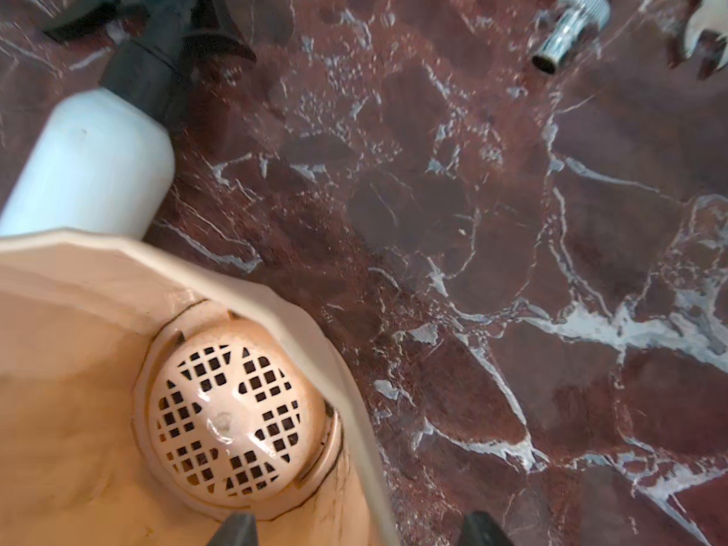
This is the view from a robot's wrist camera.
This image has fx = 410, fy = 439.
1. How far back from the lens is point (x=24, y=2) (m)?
~0.202 m
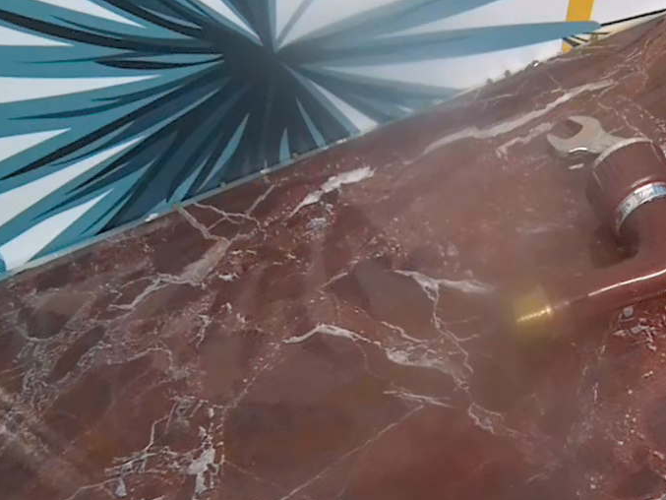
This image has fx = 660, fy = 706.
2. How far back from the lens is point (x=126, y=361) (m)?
~0.371 m
